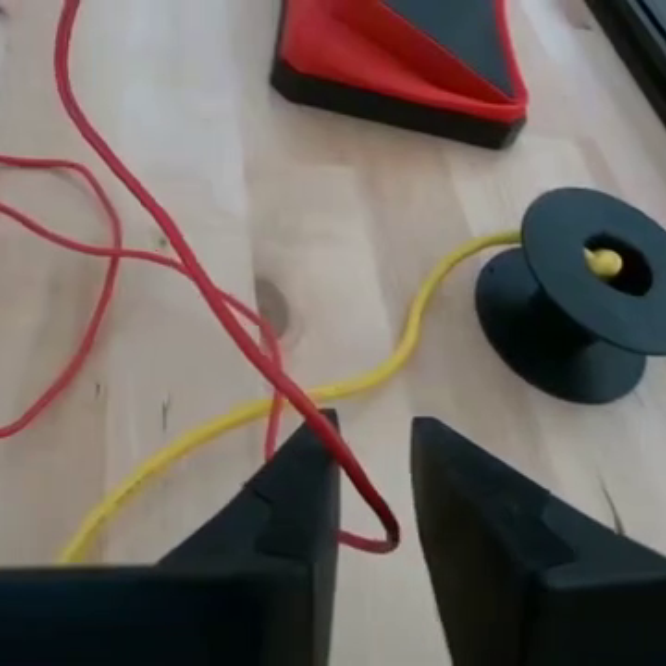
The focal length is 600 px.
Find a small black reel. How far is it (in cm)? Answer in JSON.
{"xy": [574, 324], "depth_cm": 17.6}
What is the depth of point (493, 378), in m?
0.199
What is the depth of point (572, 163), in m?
0.277
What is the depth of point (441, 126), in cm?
25.8
